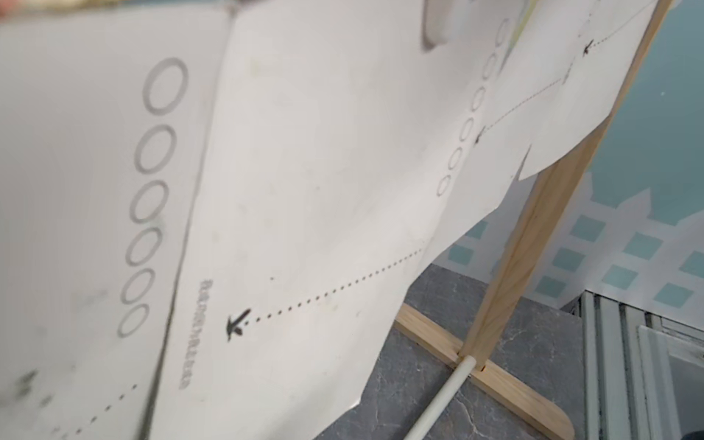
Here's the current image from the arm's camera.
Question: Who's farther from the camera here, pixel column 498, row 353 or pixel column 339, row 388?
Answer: pixel column 498, row 353

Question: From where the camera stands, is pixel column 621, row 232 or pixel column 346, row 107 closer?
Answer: pixel column 346, row 107

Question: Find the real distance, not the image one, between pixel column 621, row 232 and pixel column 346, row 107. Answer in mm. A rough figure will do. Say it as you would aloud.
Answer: six hundred twenty-six millimetres

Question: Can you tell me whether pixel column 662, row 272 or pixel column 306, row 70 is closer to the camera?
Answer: pixel column 306, row 70

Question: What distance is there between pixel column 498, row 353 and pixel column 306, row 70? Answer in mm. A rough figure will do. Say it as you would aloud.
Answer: five hundred sixty-four millimetres

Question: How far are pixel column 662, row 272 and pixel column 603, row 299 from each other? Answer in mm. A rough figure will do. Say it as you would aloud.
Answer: seventy millimetres

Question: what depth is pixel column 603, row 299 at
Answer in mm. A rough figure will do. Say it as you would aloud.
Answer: six hundred ninety-six millimetres

